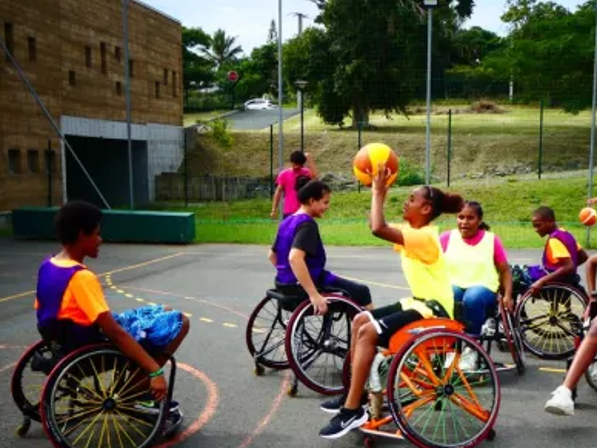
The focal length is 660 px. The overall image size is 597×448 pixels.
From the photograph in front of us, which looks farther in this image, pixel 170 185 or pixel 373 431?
pixel 170 185

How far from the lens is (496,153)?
21807 mm

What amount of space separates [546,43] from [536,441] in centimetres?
1756

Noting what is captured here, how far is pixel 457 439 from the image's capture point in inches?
161

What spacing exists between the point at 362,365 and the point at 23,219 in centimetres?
1275

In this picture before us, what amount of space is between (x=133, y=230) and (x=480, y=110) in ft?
38.3

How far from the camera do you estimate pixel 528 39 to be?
20.5 metres

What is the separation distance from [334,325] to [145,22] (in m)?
23.4

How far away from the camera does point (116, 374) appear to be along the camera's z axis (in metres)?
3.98

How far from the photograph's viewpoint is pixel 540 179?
19.8m

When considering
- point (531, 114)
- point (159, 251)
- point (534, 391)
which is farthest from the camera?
point (531, 114)

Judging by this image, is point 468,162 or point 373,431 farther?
point 468,162

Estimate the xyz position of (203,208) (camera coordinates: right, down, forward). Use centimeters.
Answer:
(-312, -52, 2293)

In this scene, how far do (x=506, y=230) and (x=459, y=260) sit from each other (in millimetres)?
10344

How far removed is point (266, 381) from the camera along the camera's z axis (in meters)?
5.40

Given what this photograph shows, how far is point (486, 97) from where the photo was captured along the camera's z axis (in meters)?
19.7

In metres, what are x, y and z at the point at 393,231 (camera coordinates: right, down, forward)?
(0.55, 0.05, 3.84)

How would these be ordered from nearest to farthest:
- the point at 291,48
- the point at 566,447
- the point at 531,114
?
the point at 566,447 → the point at 531,114 → the point at 291,48

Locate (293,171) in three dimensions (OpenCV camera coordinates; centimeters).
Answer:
(-6, -70, 896)

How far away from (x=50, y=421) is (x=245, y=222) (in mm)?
13514

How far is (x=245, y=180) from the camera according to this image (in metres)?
25.1

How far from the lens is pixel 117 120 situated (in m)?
25.0

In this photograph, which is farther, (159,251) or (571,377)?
(159,251)
